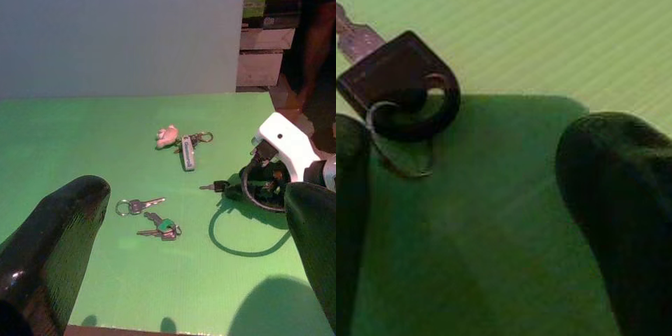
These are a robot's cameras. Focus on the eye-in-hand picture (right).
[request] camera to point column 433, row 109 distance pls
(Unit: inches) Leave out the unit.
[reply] 4.4
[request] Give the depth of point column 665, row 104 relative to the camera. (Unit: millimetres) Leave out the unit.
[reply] 120
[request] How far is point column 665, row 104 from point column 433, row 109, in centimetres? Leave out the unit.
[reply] 4.8
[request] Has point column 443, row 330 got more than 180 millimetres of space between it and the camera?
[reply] no
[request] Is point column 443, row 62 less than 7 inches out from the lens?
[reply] yes
